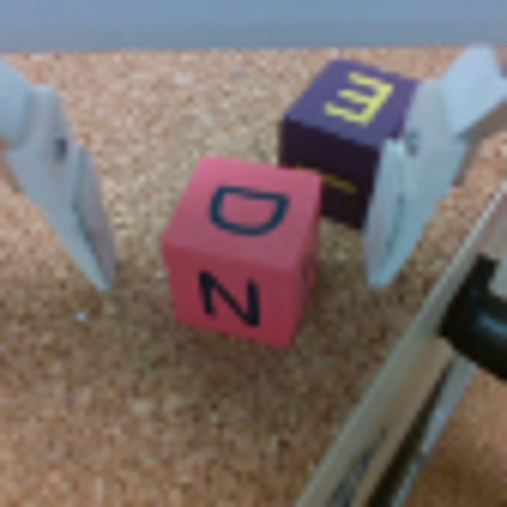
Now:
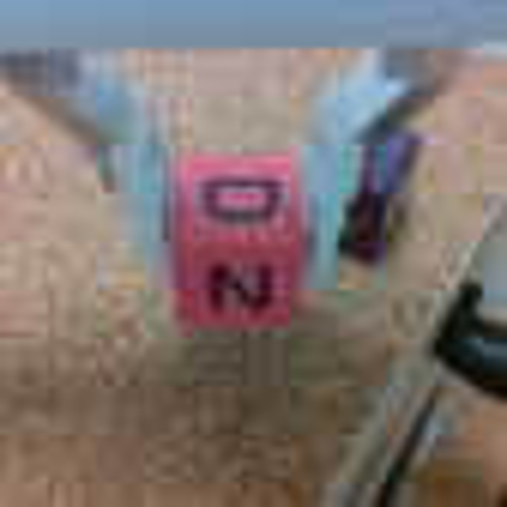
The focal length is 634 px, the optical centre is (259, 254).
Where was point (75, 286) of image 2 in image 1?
[33, 250]
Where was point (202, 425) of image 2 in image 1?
[164, 409]
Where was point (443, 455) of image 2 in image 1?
[451, 442]
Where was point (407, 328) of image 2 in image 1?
[406, 306]
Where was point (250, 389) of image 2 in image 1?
[222, 369]
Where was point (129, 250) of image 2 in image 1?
hidden
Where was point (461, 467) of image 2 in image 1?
[470, 456]
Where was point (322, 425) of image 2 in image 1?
[302, 413]
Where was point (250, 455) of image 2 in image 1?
[217, 445]
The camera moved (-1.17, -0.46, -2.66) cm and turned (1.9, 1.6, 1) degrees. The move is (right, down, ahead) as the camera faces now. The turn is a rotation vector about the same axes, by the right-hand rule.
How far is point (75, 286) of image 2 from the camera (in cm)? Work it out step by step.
Match in image 1: (33, 250)
Lens distortion: small
Without the rotation = (33, 250) rotated by (-1.9, -1.6, -1) degrees = (13, 275)
Disparity in x = 13 - 75 = -62 px
Pixels from centre = 13 - 259 = -246 px
Depth = (focal length × move right - pixels from centre × move ahead) / disparity = (634 × (-1.17) - (-246) × (-2.66)) / (-62) = (-741.78 - 654.36) / (-62) = -1396.14 / (-62) = 22.5 cm
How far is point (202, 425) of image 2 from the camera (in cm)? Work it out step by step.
Match in image 1: (164, 409)
Lens distortion: small
Without the rotation = (164, 409) rotated by (-1.9, -1.6, -1) degrees = (148, 434)
Disparity in x = 148 - 202 = -54 px
Pixels from centre = 148 - 259 = -111 px
Depth = (focal length × move right - pixels from centre × move ahead) / disparity = (634 × (-1.17) - (-111) × (-2.66)) / (-54) = (-741.78 - 295.26) / (-54) = -1037.04 / (-54) = 19.2 cm
